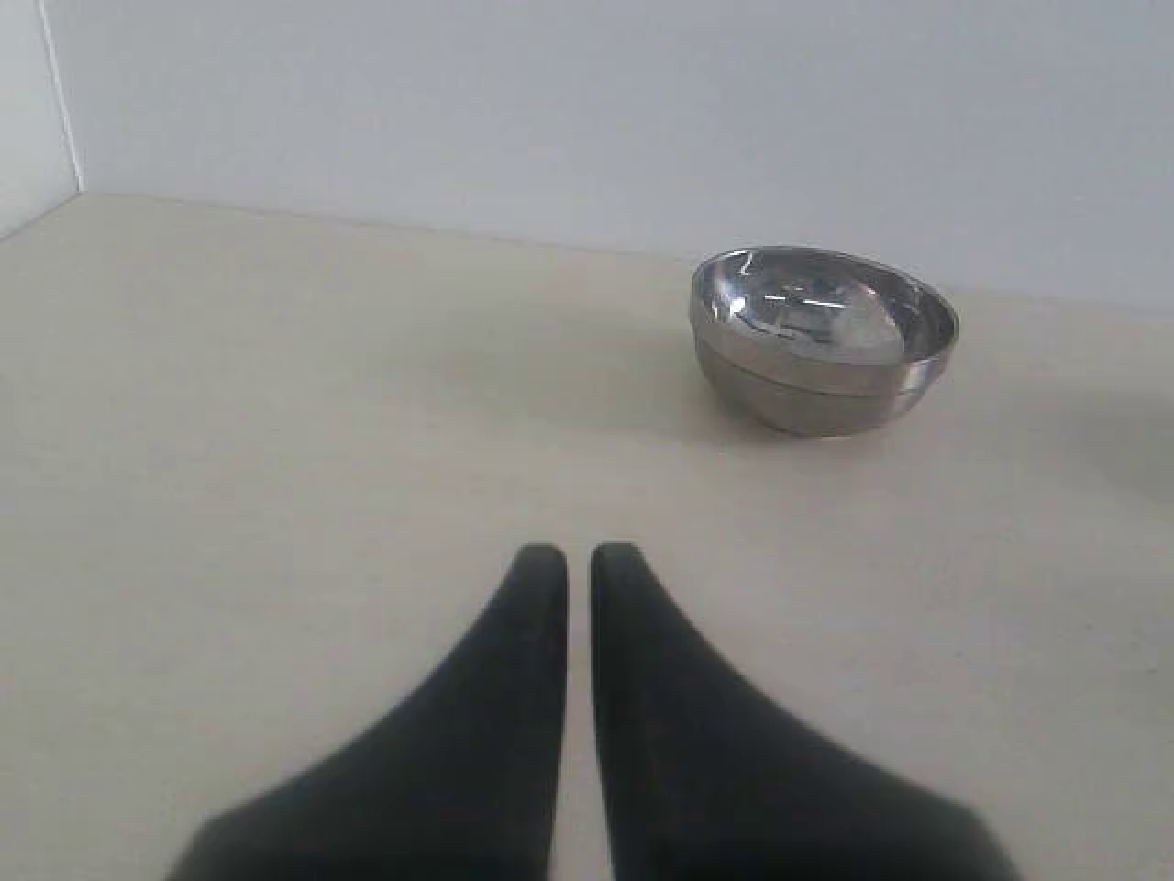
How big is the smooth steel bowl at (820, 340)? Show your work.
Actual size ≈ 12.3 cm
Opposite edges: (693, 322), (946, 365)
Apparent size = √((946 - 693)² + (365 - 322)²) = 257 px
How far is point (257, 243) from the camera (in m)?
0.636
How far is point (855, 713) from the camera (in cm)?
34.0
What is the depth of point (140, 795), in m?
0.285
